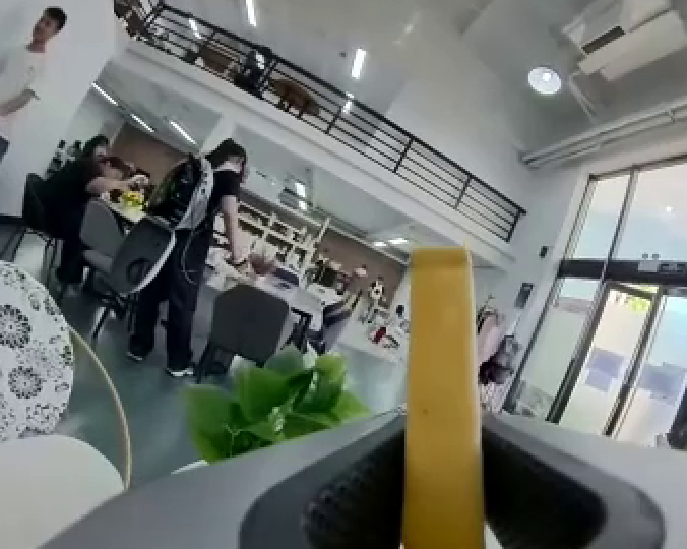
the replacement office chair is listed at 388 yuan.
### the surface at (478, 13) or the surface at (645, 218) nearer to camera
the surface at (645, 218)

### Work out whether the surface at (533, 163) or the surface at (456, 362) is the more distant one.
the surface at (533, 163)

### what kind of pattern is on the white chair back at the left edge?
it has a black flower-like pattern on white.

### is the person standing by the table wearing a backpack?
yes, they are

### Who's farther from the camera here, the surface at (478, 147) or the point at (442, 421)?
the surface at (478, 147)

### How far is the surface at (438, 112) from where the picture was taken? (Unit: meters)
around 4.58 m

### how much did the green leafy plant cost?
i can't tell what the plant cost from a photo.

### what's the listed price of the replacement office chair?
it's listed at 388 yuan.

